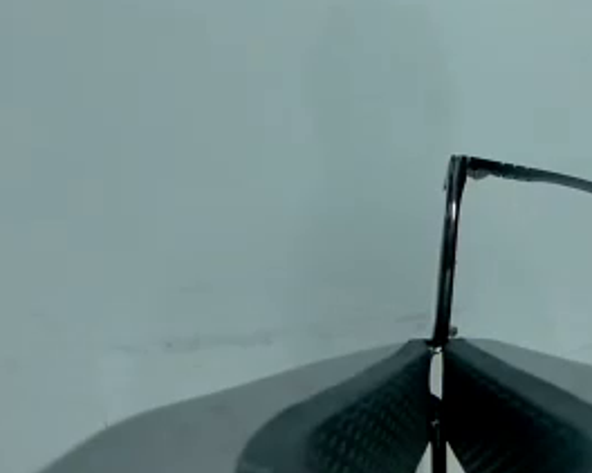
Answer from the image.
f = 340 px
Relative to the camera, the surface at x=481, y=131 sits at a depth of 49 cm.
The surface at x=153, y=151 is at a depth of 45 cm.
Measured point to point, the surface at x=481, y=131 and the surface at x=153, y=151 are 50 cm apart.
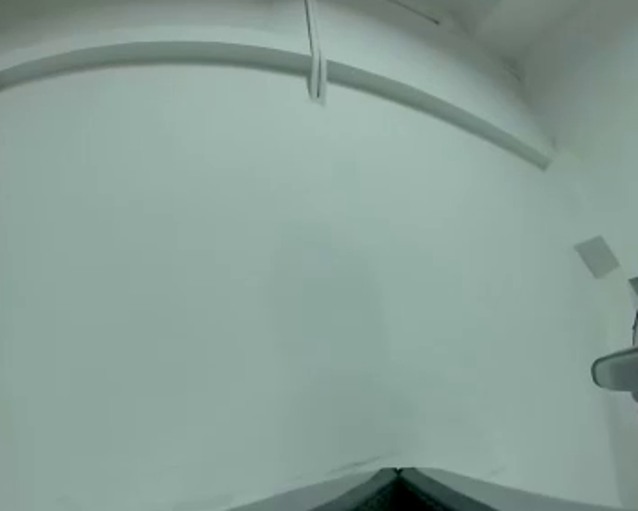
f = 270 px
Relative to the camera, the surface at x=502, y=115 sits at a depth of 117 cm.
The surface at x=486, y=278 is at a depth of 71 cm.
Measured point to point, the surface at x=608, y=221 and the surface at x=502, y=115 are 77 cm apart.
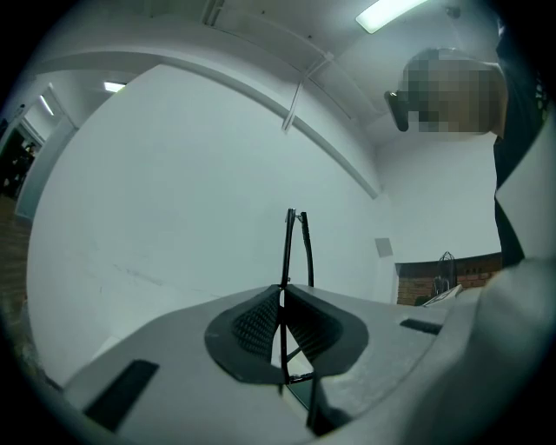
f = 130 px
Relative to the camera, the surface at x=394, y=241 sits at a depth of 110 cm.
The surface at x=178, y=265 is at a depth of 37 cm.
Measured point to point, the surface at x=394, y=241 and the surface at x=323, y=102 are 166 cm apart.
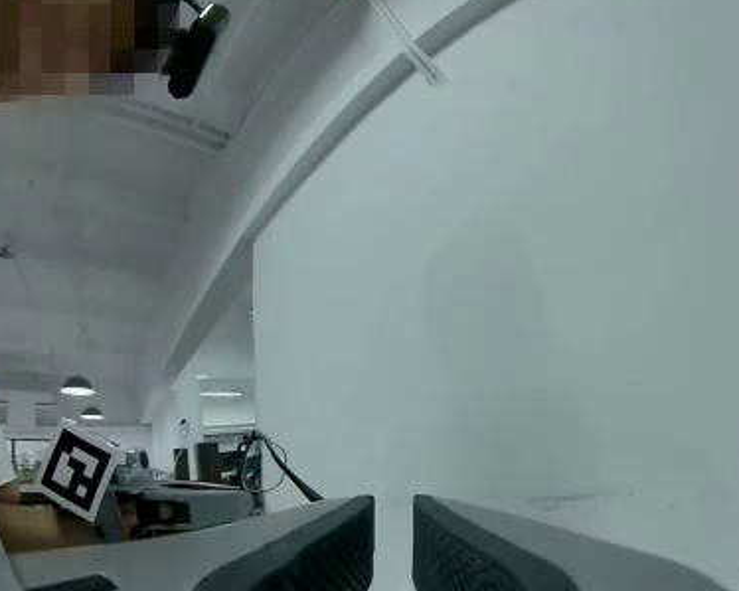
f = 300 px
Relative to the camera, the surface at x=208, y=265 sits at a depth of 188 cm.
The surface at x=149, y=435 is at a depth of 521 cm.
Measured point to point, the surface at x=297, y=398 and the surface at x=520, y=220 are 78 cm apart.
